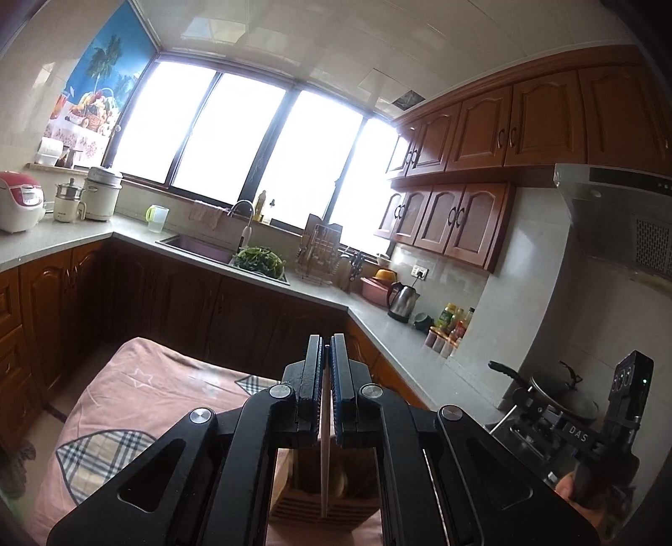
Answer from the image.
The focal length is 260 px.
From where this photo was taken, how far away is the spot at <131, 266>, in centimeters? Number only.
113.7
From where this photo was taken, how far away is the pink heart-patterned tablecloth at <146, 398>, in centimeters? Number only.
37.0
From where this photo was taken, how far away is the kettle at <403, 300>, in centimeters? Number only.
159.2
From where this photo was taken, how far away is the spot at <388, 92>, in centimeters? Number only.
151.8
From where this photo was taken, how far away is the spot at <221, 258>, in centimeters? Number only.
151.4
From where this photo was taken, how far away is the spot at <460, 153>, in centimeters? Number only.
110.9
